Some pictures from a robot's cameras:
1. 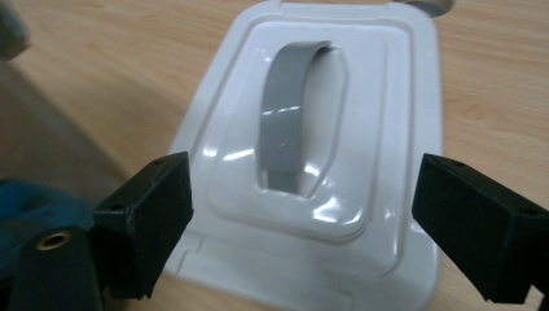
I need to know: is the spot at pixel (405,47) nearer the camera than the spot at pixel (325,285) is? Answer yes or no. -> no
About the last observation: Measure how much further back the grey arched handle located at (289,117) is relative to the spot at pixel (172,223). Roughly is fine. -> 7 cm, approximately.
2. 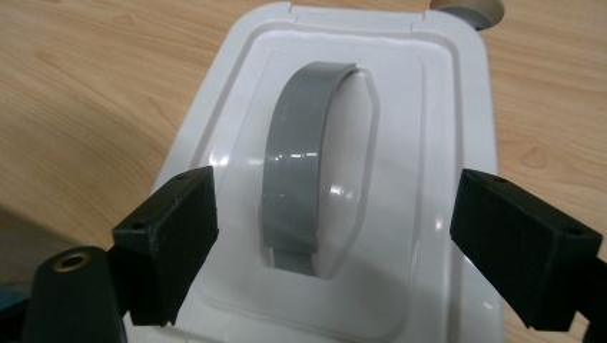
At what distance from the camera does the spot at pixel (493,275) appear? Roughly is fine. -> 8 cm.
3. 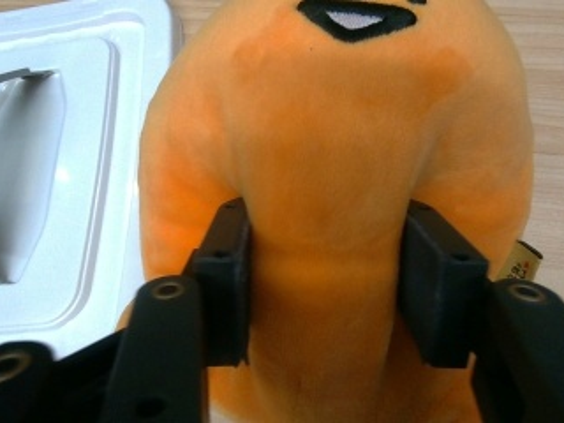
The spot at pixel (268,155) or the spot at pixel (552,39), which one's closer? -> The spot at pixel (268,155).
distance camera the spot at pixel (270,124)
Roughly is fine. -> It's 8 cm away.
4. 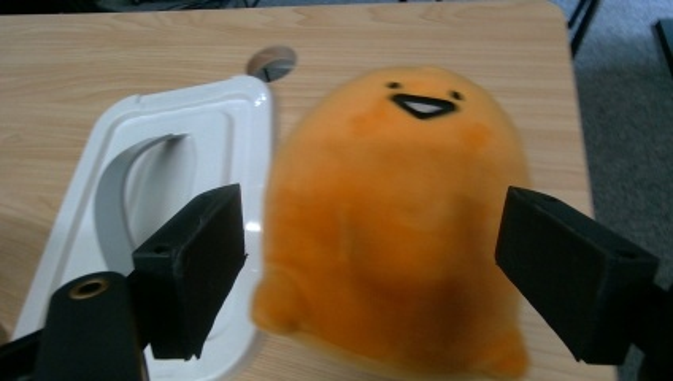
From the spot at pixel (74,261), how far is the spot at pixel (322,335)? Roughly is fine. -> Close to 22 cm.
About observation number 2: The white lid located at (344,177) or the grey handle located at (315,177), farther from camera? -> The more distant is the white lid.
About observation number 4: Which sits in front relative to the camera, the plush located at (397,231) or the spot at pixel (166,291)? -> Closer: the spot at pixel (166,291)
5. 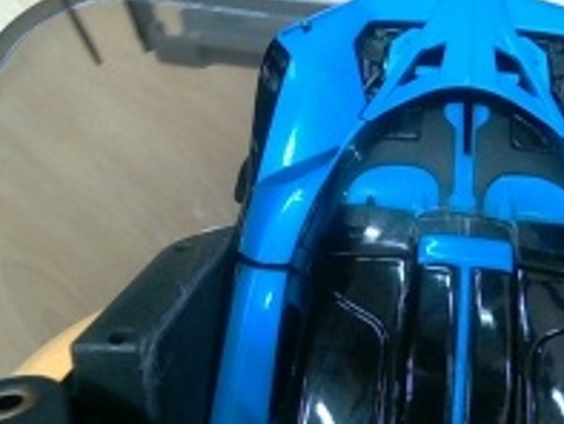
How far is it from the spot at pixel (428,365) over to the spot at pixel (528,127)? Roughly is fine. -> The distance is about 4 cm.
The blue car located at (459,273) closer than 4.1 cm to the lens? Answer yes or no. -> no
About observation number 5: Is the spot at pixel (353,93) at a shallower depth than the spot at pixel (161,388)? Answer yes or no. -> no
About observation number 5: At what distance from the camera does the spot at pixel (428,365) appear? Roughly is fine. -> Around 8 cm.
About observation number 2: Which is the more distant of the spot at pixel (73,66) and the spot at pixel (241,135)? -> The spot at pixel (73,66) is the more distant one.
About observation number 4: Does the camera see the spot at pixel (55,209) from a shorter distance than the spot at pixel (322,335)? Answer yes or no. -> no
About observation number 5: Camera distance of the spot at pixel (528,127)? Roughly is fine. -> I'd say 8 cm.
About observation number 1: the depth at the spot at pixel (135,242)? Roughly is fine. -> I'd say 7 cm.
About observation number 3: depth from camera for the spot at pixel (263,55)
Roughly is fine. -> Approximately 9 cm.
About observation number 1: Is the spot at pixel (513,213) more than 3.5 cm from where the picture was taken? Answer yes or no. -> yes
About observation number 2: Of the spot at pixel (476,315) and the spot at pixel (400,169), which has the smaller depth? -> Looks like the spot at pixel (476,315).
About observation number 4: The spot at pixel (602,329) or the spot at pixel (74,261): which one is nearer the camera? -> It looks like the spot at pixel (602,329) is nearer.
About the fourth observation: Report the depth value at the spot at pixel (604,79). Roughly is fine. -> Estimated at 97 cm.
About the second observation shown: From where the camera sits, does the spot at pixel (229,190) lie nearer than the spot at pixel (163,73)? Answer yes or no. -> yes
